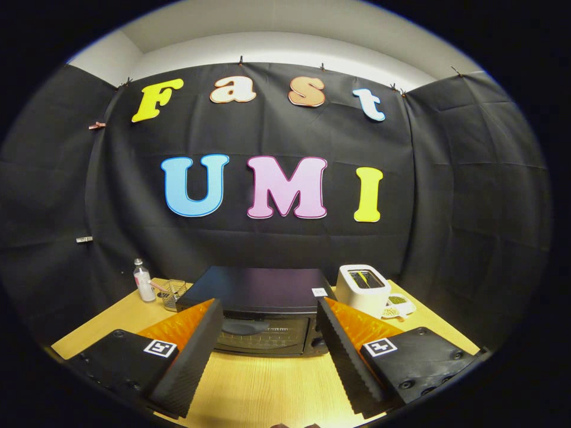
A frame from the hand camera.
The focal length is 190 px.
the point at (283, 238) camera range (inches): 33.7
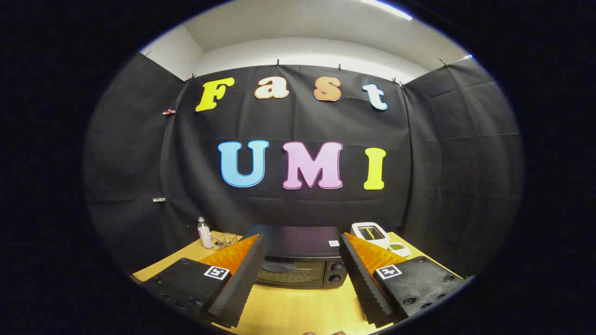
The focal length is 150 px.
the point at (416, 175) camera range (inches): 36.2
